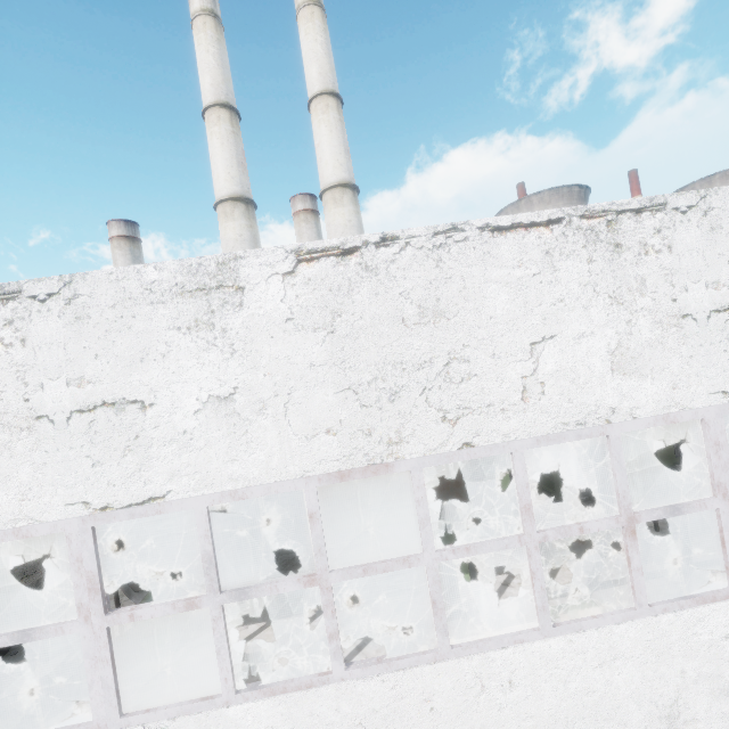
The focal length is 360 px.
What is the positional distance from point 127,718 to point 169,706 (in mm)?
470

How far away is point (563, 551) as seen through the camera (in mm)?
10797

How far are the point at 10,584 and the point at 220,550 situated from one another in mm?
8422

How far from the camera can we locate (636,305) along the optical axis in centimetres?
468

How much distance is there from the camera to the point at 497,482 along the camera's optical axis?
1122cm

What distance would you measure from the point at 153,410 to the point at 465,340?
384cm

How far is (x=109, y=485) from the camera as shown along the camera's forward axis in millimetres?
4234

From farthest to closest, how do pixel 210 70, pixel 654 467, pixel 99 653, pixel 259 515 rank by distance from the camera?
pixel 210 70
pixel 654 467
pixel 259 515
pixel 99 653

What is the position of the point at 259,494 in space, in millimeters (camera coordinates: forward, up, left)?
(4371, -1564, 1264)

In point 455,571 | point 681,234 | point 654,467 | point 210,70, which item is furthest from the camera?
point 210,70

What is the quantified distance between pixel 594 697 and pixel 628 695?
446 millimetres

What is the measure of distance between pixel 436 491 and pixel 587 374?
745 centimetres

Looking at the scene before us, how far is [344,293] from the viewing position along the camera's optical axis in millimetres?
4449

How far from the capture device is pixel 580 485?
12.1 meters

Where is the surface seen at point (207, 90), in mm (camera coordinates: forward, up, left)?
(23438, 17615, 10071)

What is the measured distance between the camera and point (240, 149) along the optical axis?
78.6ft

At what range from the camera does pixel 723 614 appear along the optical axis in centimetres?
466

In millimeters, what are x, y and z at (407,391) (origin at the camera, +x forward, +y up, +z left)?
(4473, -328, -524)

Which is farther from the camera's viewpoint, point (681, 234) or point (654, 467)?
point (654, 467)

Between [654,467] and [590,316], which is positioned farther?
[654,467]

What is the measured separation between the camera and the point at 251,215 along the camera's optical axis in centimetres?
2380

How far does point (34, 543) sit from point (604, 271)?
1948 cm
